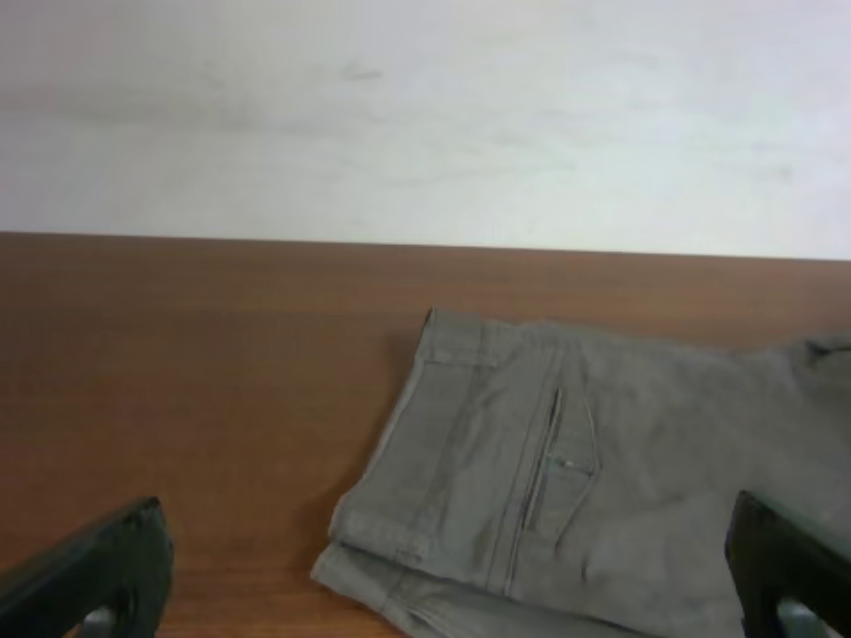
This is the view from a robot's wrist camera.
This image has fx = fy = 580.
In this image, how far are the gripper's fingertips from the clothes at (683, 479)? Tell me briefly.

It measures 296 millimetres.

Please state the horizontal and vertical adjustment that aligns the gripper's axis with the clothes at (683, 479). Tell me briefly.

You'd move 139 millimetres right and 168 millimetres down.

